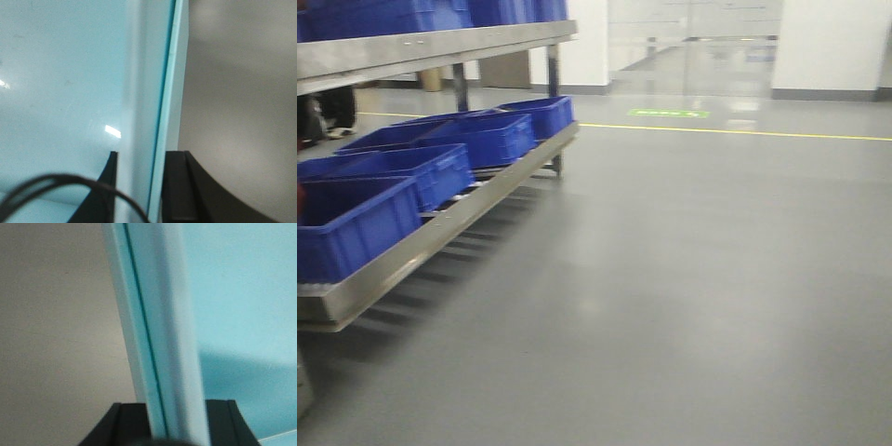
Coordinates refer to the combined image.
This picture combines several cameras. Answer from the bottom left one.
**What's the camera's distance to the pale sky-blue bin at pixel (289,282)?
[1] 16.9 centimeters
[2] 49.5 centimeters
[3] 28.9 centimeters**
1

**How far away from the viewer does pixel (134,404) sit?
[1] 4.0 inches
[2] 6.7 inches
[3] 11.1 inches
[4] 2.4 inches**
1

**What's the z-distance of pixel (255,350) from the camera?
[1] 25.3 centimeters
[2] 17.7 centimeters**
2

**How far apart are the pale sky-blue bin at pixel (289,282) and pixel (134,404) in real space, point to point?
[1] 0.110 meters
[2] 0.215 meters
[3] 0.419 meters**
1

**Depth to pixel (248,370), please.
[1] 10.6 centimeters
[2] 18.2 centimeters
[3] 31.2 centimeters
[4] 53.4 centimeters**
2

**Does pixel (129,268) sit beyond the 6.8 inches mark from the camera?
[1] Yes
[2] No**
2

